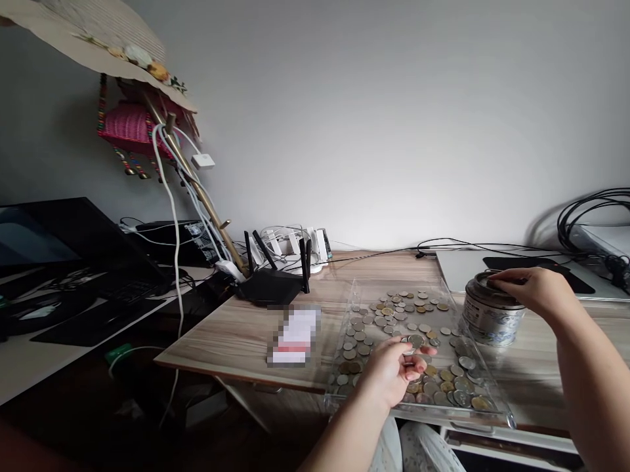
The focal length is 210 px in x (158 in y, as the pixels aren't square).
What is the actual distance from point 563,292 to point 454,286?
0.290m

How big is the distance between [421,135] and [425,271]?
3.618ft

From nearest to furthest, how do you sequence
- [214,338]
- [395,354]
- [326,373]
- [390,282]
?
[395,354] < [326,373] < [214,338] < [390,282]

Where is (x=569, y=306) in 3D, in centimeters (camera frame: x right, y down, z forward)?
(32.0, 12.0, 20.4)

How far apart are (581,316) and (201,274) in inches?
45.49

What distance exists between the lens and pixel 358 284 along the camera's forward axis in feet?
1.975

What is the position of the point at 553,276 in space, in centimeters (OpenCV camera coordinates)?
(33.2, 7.7, 23.1)

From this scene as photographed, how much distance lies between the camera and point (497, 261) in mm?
557

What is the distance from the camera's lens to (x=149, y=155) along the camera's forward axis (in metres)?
0.792

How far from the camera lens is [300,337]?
45.2 cm

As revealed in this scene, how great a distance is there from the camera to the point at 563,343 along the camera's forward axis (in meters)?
0.201

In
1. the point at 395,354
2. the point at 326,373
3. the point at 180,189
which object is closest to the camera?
the point at 395,354

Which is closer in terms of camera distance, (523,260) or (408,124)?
(523,260)

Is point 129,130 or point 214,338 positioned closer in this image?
point 214,338

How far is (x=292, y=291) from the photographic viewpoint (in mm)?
600

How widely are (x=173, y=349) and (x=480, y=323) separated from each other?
0.657 m

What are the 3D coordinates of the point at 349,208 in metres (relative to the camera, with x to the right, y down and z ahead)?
(0.219, -0.223, 1.246)

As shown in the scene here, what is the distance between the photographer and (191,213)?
1.065m

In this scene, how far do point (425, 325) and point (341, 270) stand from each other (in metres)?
0.384

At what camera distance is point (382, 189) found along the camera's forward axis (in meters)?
1.194

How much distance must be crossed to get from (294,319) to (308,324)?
0.151 feet

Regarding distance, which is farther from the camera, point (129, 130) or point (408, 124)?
point (408, 124)

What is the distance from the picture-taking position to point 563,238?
526mm
